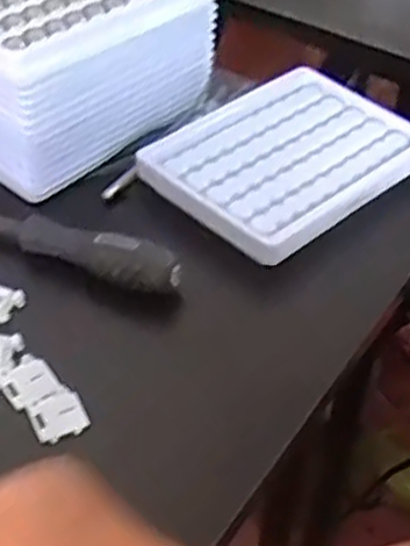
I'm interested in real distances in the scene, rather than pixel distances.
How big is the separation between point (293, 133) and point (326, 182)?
4.6 centimetres

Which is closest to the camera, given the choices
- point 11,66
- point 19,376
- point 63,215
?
point 19,376

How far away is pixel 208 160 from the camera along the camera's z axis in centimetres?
44.1

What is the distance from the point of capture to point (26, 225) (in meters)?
0.405

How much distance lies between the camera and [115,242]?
385 millimetres

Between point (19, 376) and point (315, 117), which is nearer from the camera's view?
point (19, 376)

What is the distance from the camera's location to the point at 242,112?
471 mm

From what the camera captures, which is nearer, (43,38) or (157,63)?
(43,38)

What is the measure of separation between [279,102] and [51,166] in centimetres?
13.6

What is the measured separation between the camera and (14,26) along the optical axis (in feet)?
1.306

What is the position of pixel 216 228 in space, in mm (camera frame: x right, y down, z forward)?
(6, -21, 413)

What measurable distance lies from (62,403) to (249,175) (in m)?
0.162

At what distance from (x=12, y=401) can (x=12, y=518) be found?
0.169 m

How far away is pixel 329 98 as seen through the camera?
482mm

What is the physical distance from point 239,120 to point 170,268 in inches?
4.94

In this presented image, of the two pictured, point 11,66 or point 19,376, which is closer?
point 19,376

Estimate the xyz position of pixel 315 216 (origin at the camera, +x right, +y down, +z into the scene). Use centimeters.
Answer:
(5.4, -2.7, 40.6)

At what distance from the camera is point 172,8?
43.8cm

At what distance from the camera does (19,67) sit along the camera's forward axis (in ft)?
1.278

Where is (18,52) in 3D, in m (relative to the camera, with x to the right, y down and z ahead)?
(-0.083, -0.096, 0.388)

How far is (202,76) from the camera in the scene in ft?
1.577

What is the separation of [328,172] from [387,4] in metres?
0.266

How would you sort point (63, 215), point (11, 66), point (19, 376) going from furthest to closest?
point (63, 215), point (11, 66), point (19, 376)
